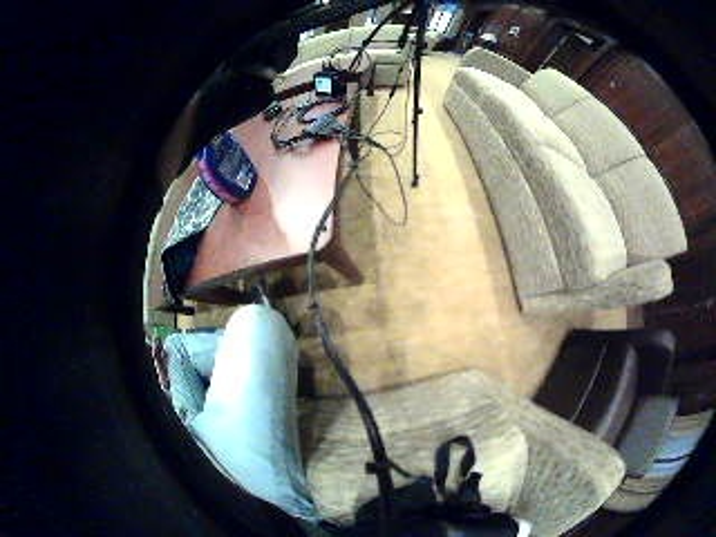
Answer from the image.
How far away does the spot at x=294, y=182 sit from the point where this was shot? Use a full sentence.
The camera sees the spot at x=294, y=182 at a depth of 12.3 in.
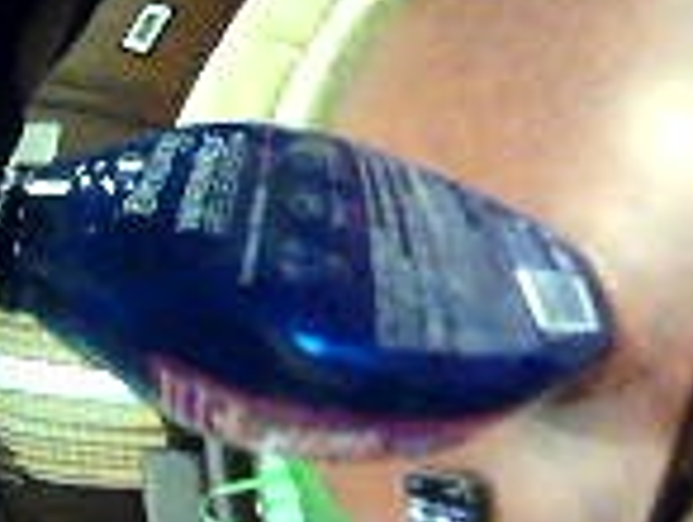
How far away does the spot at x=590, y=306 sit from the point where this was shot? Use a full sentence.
The camera sees the spot at x=590, y=306 at a depth of 6.4 in.
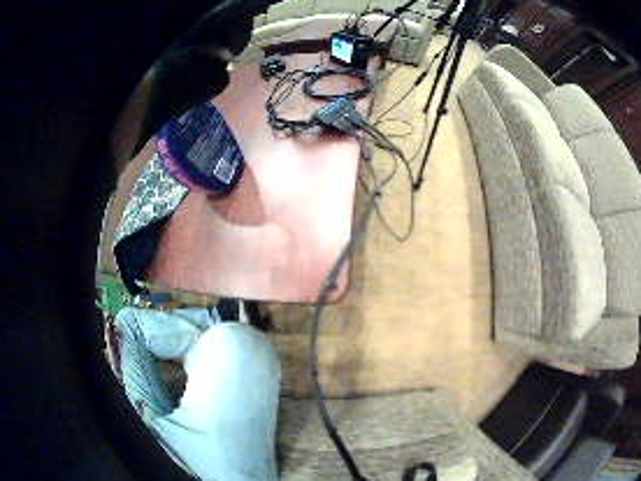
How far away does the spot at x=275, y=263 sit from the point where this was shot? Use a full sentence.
The camera sees the spot at x=275, y=263 at a depth of 10.8 in.
